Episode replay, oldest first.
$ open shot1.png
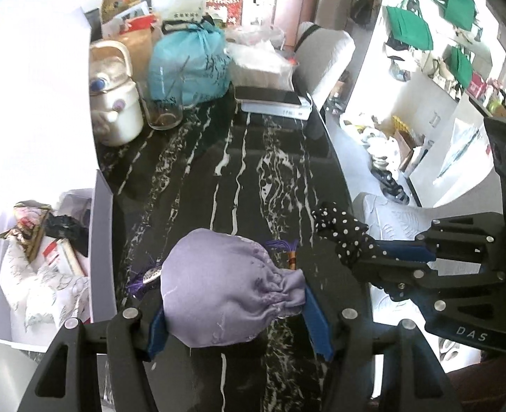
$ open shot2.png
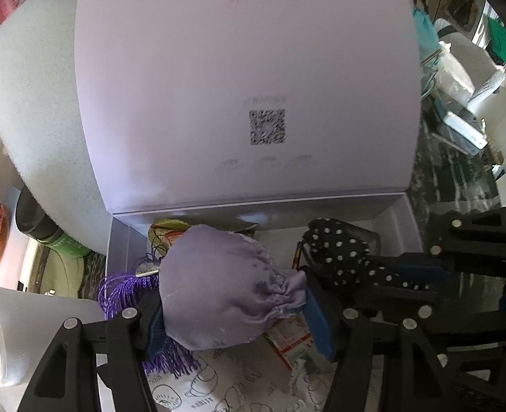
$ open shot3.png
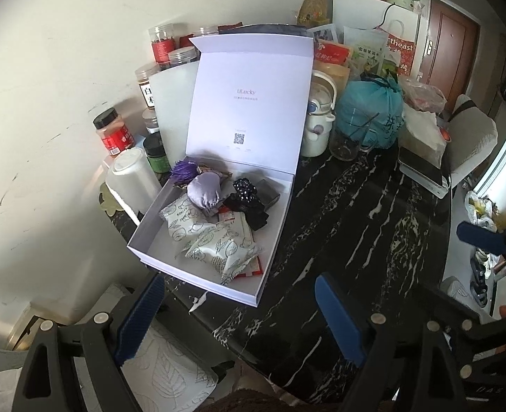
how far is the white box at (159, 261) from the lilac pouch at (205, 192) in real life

Straight-line distance, the lilac pouch at (205, 192) to the white box at (159, 261): 14.6 centimetres.

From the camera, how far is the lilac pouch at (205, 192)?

The lilac pouch at (205, 192) sits 38.2 centimetres from the camera.

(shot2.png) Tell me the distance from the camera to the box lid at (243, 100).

The camera sees the box lid at (243, 100) at a depth of 9.9 centimetres.

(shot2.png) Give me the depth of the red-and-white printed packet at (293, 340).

The red-and-white printed packet at (293, 340) lies at roughly 13.7 centimetres from the camera.

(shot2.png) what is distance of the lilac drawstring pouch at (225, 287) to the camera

The camera depth at the lilac drawstring pouch at (225, 287) is 7.7 centimetres.

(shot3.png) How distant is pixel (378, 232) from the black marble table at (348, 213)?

From the black marble table at (348, 213) to pixel (378, 232) it is 8.0 centimetres.

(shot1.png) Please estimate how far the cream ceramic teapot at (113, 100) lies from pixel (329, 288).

The distance from the cream ceramic teapot at (113, 100) to pixel (329, 288) is 45.5 centimetres.

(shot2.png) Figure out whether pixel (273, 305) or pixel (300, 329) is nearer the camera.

Out of pixel (300, 329) and pixel (273, 305), closest to the camera is pixel (273, 305).

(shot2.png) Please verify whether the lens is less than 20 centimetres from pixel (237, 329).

Yes

